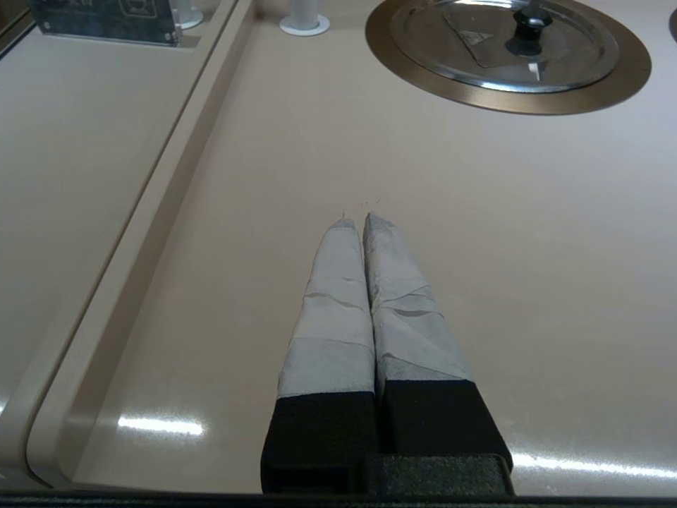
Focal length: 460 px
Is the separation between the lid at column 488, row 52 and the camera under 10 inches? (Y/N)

N.

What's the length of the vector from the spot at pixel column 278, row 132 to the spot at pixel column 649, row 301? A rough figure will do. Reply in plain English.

My estimate is 11 inches.

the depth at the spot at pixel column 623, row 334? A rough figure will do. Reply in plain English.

11 inches or so.

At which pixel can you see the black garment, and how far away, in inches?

I can't find the black garment in this picture.

